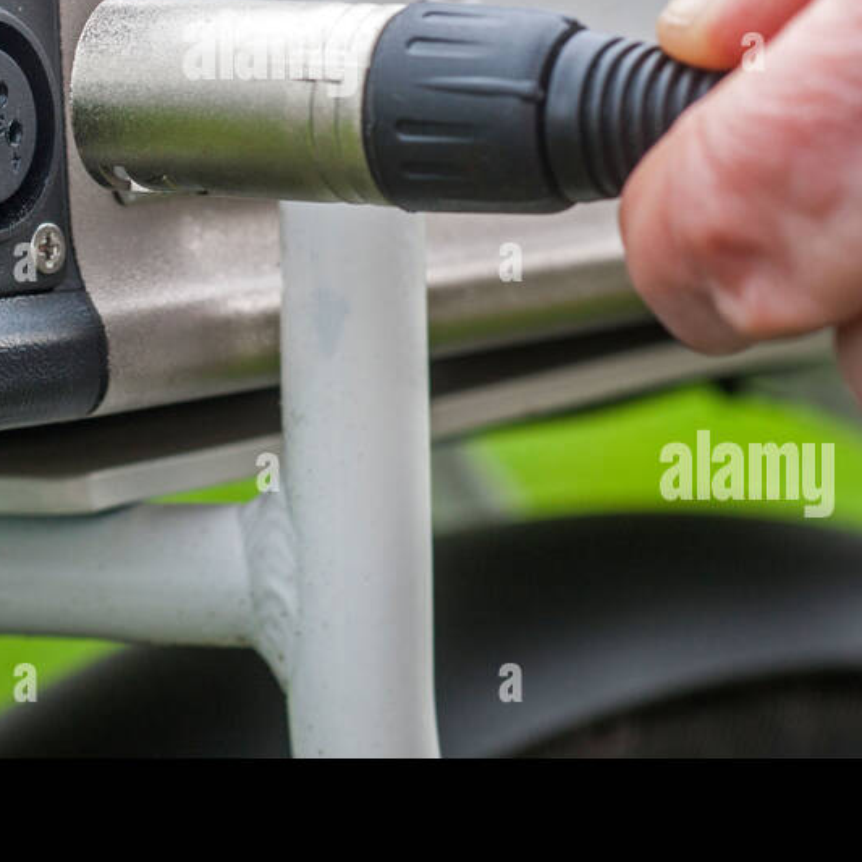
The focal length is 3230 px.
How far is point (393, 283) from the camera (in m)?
0.317
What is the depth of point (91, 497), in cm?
33.5
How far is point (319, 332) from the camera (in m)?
0.317
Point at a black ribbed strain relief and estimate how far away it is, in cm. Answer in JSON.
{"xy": [612, 110], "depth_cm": 29.1}
